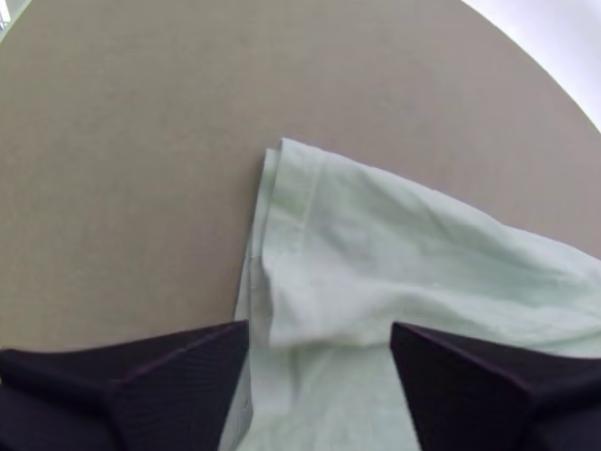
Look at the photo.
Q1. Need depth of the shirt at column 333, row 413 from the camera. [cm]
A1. approx. 17.7 centimeters

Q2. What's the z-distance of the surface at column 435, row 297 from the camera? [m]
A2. approx. 0.200 meters

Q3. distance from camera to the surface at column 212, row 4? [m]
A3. approx. 0.189 meters

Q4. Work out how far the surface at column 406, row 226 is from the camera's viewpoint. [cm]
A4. approx. 18.7 centimeters

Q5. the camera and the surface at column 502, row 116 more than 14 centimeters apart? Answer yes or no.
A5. yes

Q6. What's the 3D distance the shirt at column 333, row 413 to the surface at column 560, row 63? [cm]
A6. approx. 53.5 centimeters

